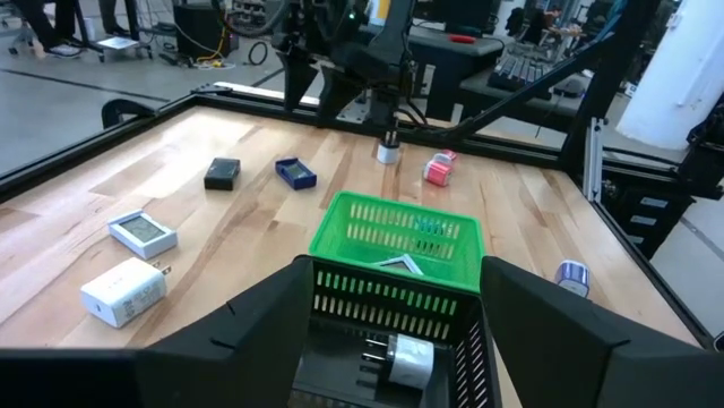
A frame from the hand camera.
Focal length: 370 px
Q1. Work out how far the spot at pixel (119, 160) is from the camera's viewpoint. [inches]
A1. 19.3 inches

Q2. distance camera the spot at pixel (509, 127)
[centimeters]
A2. 82.6 centimeters

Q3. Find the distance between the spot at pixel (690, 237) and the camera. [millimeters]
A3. 2167 millimeters

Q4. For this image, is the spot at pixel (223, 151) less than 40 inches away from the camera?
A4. yes

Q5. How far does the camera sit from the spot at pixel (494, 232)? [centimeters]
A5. 46.7 centimeters

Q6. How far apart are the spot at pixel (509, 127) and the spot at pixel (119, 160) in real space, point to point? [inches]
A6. 29.5 inches

